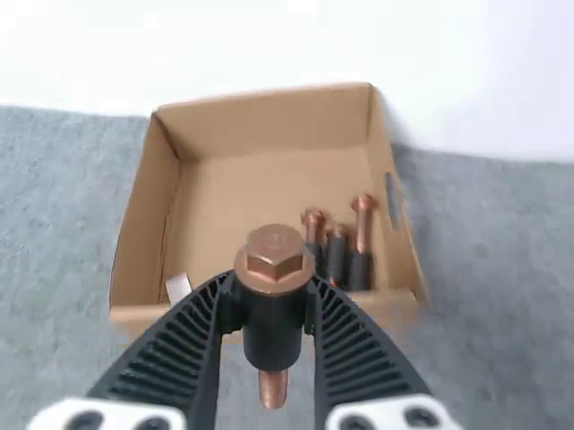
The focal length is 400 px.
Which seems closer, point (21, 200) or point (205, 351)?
point (205, 351)

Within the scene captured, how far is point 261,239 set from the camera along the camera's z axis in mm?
114

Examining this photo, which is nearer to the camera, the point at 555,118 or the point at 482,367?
the point at 482,367

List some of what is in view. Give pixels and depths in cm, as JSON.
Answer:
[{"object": "box", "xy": [270, 117], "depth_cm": 36.4}]

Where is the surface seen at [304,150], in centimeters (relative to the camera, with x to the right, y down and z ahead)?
(0.9, -6.3, 39.5)

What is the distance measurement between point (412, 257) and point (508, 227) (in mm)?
127

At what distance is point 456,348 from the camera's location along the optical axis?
28.1 cm

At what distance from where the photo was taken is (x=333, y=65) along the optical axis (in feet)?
1.117

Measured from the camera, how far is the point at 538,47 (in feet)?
0.949

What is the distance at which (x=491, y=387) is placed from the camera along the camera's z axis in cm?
26.5

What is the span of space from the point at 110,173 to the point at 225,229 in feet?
0.471

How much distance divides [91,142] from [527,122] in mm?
422

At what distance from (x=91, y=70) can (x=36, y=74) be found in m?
0.075

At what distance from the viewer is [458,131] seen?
14.35 inches

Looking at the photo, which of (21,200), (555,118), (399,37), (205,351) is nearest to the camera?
(205,351)

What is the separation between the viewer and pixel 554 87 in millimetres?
310

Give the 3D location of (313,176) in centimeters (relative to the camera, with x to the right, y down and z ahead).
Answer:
(1.7, -3.6, 37.7)

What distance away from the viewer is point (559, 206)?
33.9 centimetres
